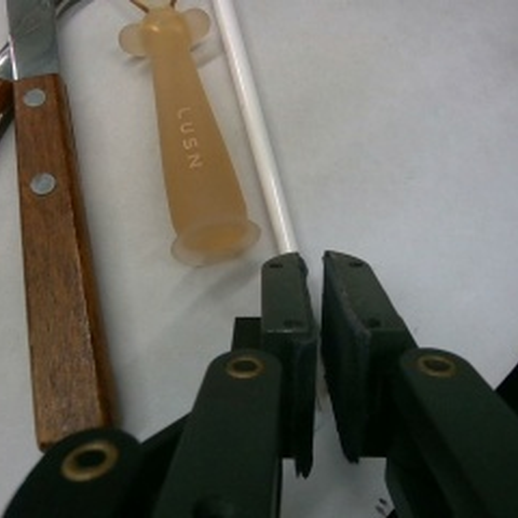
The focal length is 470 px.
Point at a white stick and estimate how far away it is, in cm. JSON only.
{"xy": [227, 24], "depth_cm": 15.1}
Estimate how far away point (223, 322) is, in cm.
11.2
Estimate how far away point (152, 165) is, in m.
0.130
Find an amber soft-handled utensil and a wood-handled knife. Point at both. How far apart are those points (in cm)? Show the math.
Amber soft-handled utensil: at (214, 229), depth ≈ 10.6 cm
Wood-handled knife: at (70, 357), depth ≈ 9.8 cm
Offset in the image plane ≈ 4.0 cm
Depth offset = 10.6 - 9.8 = 0.8 cm
Total distance = √(offset in the image plane² + depth offset²) = √(4.0² + 0.8²) = 4.1 cm
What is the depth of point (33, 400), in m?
0.095
